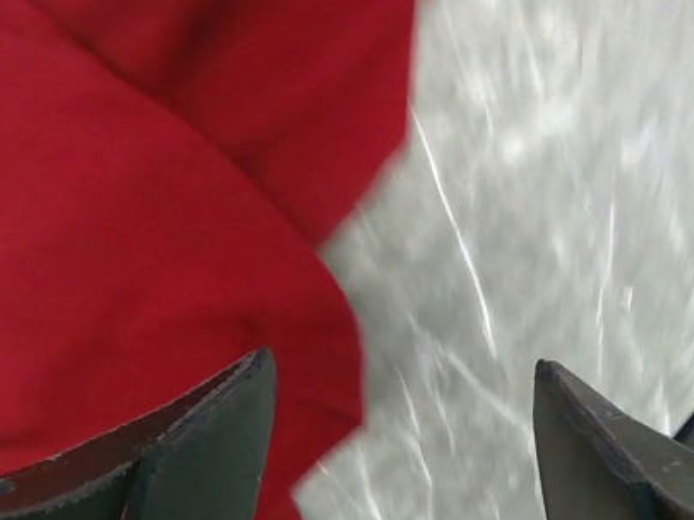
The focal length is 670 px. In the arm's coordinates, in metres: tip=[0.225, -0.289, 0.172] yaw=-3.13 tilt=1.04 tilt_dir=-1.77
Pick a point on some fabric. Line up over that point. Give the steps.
Fabric: pixel (144, 108)
Spot straight below the gripper: (304, 373)
Offset right in the image: about -0.066 m
Offset up in the image: about 0.096 m
Image right, in the arm's axes = (cos(yaw), sin(yaw)) = (cos(-3.13), sin(-3.13)) = (-1.000, -0.012)
Image up, in the arm's axes = (-sin(yaw), cos(yaw)) = (0.012, -1.000)
Move = offset right * image right + offset up * image up = -0.066 * (-1.000, -0.012) + 0.096 * (0.012, -1.000) = (0.067, -0.095) m
Goal = tip + move = (0.225, -0.289) + (0.067, -0.095) = (0.292, -0.384) m
Distance to move = sqrt(0.067^2 + (-0.095)^2) = 0.116 m
Lined up before the move (within 0.02 m)? 0.116 >= 0.02, so no
